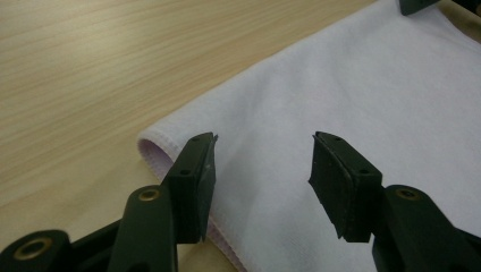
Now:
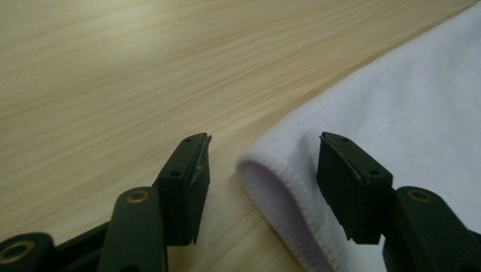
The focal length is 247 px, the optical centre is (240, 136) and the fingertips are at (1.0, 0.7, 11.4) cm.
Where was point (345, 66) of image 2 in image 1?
[254, 60]
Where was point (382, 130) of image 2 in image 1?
[277, 109]
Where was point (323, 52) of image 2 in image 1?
[235, 50]
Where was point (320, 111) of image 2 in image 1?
[220, 96]
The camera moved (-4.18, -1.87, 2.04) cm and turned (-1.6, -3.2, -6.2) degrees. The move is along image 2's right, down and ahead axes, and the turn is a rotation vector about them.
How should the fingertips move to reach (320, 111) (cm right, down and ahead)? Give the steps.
In image 1: (220, 96)
Lens distortion: small
Corrected for the turn = (220, 96) rotated by (1.6, 3.2, 6.2) degrees = (239, 88)
Disparity in x = 239 − 320 = -81 px
Pixels from centre = 239 − 240 = -1 px
Depth = (focal length × move right − pixels from centre × move ahead) / disparity = (247 × (-4.18) − (-1) × 2.04) / (-81) = (-1032.46 − (-2.04)) / (-81) = -1030.42 / (-81) = 12.7 cm
Right of the camera = (x − centre x) × depth / focal length = (320 − 240) × 12.7 / 247 = 4.1 cm
Down from the camera = (y − centre y) × depth / focal length = (111 − 136) × 12.7 / 247 = -1.3 cm
From the fingertips = (right, down, depth) − fingertips = (4.1, -1.3, 12.7) − (1.0, 0.7, 11.4) = (3.1, -2.0, 1.3) cm
Would closing now pinch that exact spot? no
